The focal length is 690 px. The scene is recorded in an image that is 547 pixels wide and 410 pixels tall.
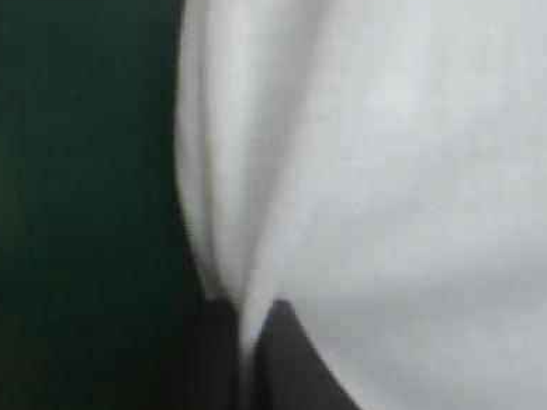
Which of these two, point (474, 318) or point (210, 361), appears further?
point (474, 318)

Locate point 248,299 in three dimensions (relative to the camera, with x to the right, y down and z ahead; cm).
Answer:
(-0.4, 1.6, 11.6)

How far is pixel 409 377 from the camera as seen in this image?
0.417 ft

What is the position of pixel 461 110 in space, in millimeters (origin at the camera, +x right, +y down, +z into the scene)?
(34, -17, 126)

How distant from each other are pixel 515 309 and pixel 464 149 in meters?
0.030

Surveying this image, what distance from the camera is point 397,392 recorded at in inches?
5.02

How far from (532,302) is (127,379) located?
73 millimetres

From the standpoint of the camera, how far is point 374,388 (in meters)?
0.127

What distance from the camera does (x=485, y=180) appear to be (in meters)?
0.126

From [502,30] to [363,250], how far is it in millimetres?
48

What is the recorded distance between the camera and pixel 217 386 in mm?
89

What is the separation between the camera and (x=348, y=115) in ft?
0.397

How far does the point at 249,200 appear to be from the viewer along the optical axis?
4.67 inches

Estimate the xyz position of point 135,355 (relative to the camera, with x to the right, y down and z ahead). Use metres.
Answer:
(-0.024, 0.027, 0.123)

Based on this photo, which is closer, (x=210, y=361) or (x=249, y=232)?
(x=210, y=361)

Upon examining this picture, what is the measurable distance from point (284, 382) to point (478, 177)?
0.057m

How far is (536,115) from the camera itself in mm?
129

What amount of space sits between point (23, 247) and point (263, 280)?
41 mm

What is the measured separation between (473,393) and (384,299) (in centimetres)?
2.5

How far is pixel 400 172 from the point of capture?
0.123 m
